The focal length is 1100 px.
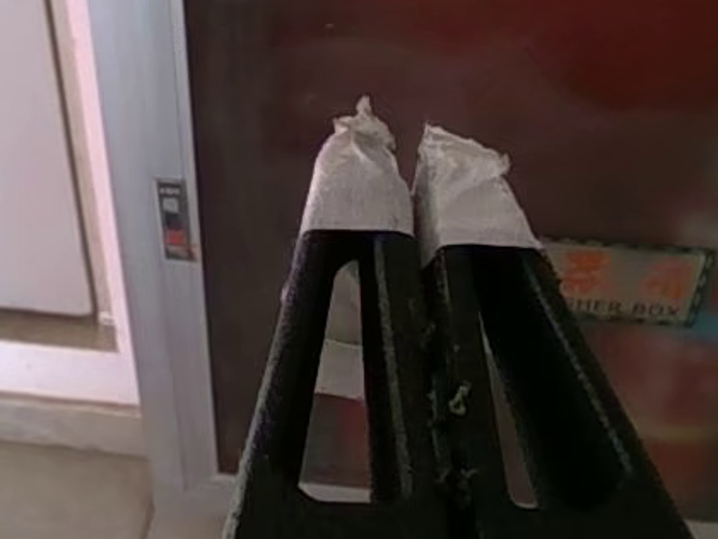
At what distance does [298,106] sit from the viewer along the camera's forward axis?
839 millimetres

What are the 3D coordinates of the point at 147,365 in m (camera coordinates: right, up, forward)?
(-0.202, -0.090, 1.048)

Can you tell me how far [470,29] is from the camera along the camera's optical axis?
780 millimetres

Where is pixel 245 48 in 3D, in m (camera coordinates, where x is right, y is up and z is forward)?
(-0.085, 0.164, 0.808)

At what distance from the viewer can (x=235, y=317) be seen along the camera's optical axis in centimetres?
99.6

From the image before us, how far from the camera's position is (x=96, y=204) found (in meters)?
1.212

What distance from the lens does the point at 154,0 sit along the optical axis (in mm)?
788

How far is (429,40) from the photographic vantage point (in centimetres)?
78.8

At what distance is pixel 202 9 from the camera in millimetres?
789

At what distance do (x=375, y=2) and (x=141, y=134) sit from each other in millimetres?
224

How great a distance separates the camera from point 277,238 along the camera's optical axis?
941 mm

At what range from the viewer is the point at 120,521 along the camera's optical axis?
136.1 cm

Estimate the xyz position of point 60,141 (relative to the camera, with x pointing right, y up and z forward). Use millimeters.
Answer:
(-318, 136, 1155)

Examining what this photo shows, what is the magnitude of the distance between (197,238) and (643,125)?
0.376 meters
